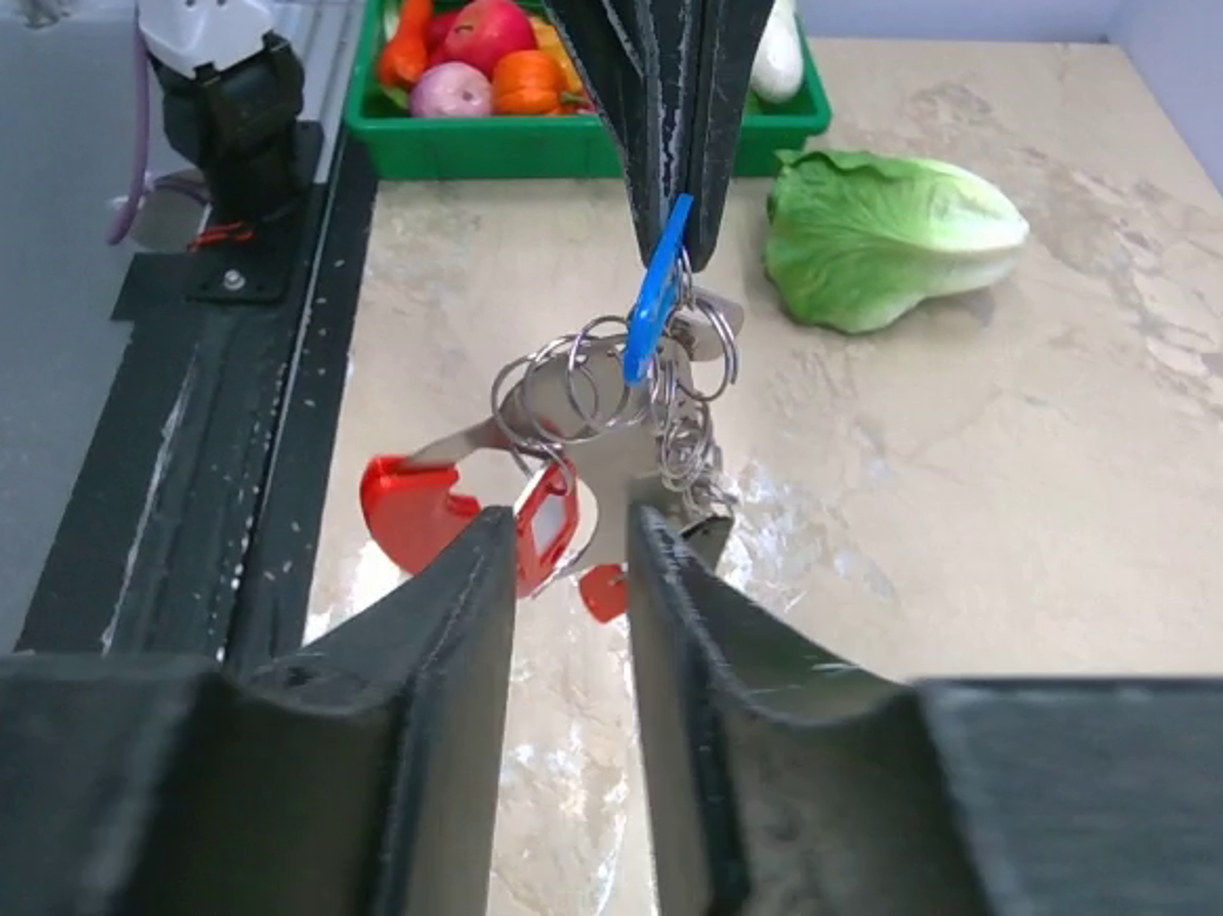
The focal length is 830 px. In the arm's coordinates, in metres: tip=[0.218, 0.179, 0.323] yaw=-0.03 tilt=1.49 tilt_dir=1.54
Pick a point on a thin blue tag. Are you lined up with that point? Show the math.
Thin blue tag: at (656, 297)
Going straight down, the gripper lands at: (547, 823)
Error right in the picture: about 0.016 m
Error up in the picture: about 0.031 m
Picture right, in the arm's axes = (cos(yaw), sin(yaw)) = (cos(-0.03), sin(-0.03)) = (1.000, -0.030)
Picture up, in the arm's axes = (-sin(yaw), cos(yaw)) = (0.030, 1.000)
Move = error right * picture right + error up * picture up = 0.016 * (1.000, -0.030) + 0.031 * (0.030, 1.000) = (0.017, 0.031) m
New position = tip + move = (0.218, 0.179) + (0.017, 0.031) = (0.235, 0.210) m
Distance to move = sqrt(0.017^2 + 0.031^2) = 0.035 m
Lined up (within 0.02 m)? 0.035 >= 0.02, so no
